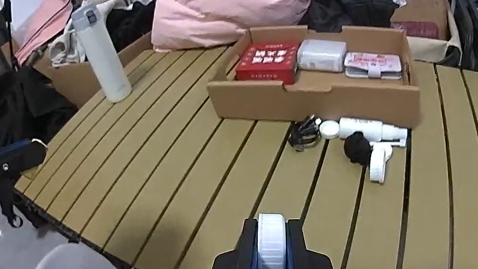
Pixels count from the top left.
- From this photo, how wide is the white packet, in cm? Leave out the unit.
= 8.3
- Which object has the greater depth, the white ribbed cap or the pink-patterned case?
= pink-patterned case
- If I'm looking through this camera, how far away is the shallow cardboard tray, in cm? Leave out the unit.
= 40.8
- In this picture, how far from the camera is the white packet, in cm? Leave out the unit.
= 50.2
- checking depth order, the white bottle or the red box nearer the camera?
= white bottle
